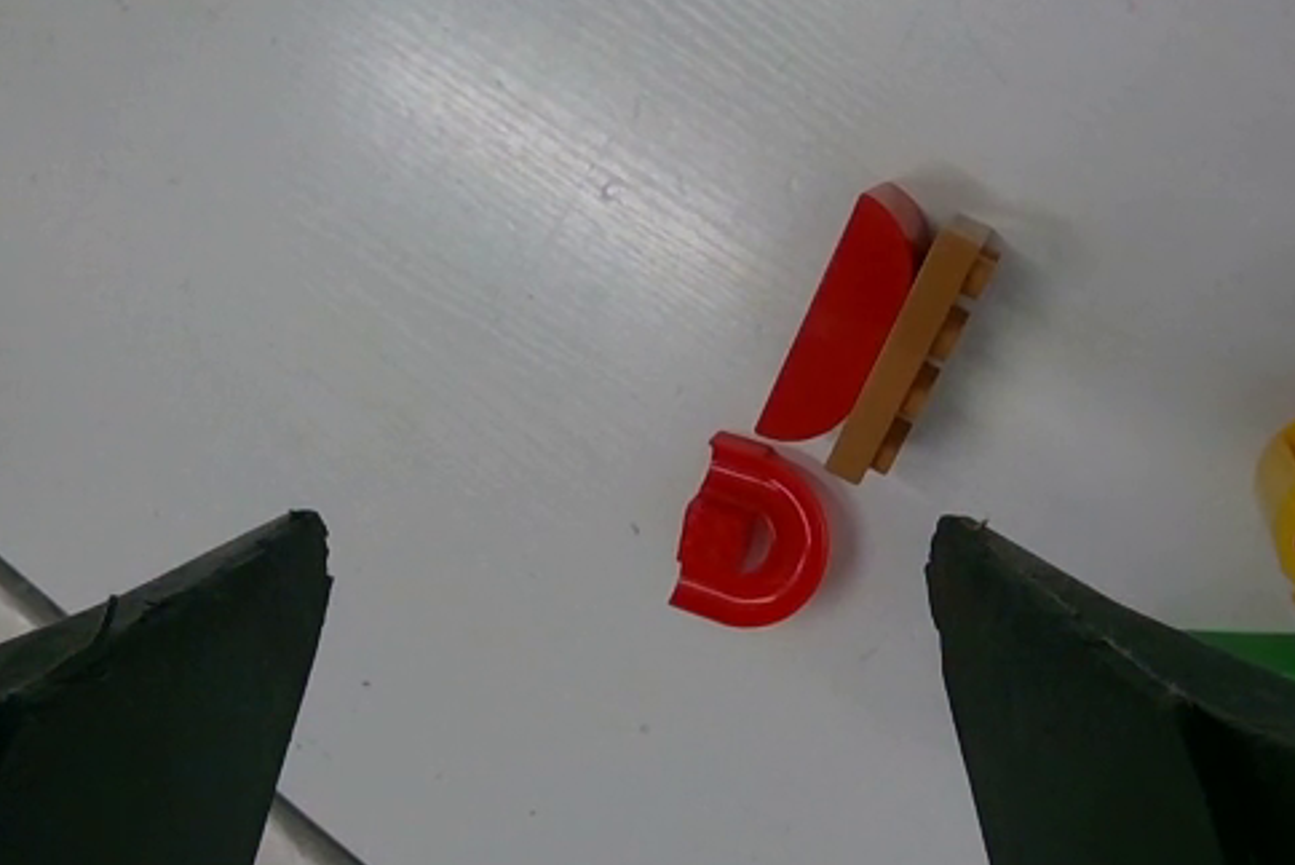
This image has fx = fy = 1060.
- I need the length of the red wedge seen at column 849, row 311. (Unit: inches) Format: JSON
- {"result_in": 2.5}
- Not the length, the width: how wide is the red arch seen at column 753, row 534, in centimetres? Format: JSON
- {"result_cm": 4.0}
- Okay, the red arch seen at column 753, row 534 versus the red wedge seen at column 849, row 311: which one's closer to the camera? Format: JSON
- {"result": "red wedge"}
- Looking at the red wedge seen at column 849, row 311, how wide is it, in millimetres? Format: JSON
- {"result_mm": 19}
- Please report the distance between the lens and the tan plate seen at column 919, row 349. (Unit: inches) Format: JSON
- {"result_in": 9.3}
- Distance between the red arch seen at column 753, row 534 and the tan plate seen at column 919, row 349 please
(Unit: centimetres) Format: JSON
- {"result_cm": 7.9}
